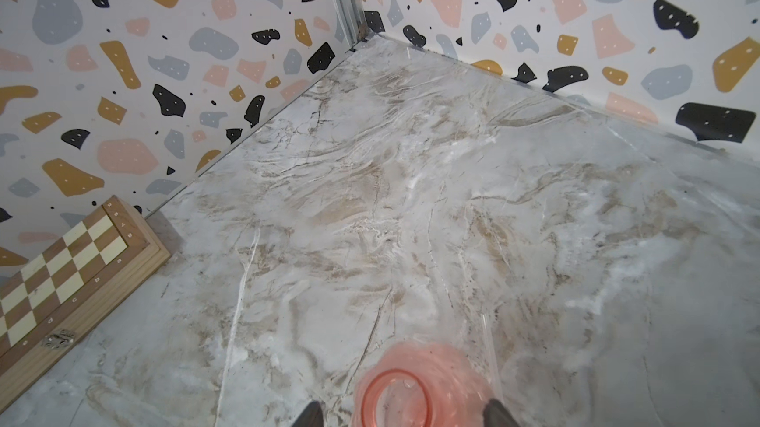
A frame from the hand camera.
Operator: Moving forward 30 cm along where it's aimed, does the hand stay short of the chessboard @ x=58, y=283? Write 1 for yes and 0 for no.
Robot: 0
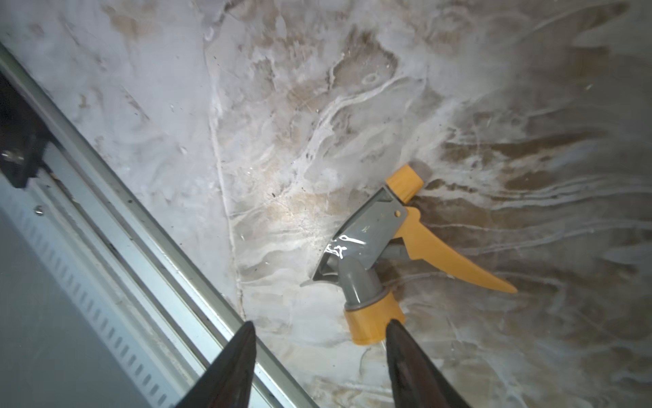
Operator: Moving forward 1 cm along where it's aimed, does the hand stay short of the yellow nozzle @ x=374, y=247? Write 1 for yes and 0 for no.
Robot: 1
